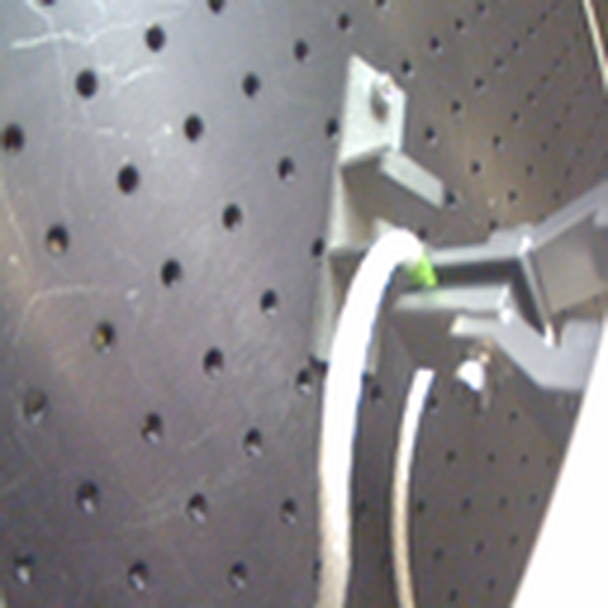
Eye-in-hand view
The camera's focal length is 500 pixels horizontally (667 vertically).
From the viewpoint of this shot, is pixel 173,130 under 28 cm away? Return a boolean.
true
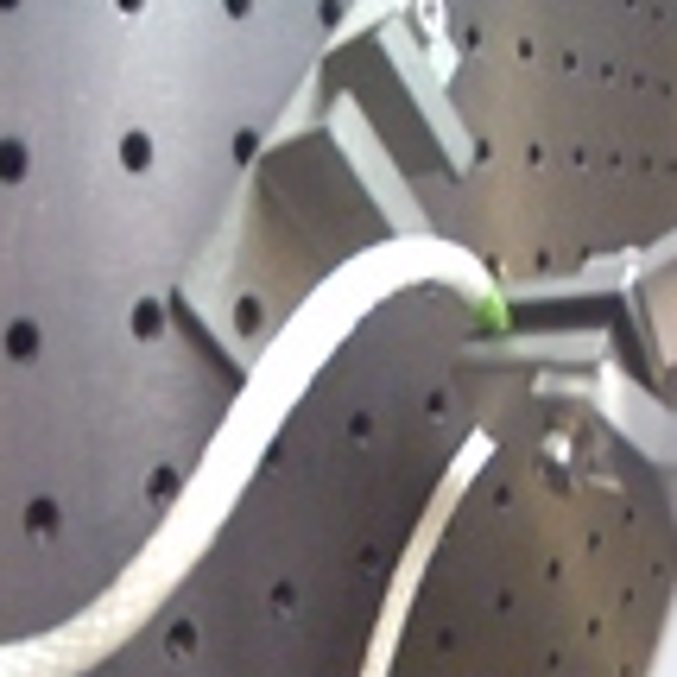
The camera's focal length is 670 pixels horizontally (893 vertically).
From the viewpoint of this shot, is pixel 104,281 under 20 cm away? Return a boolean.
true
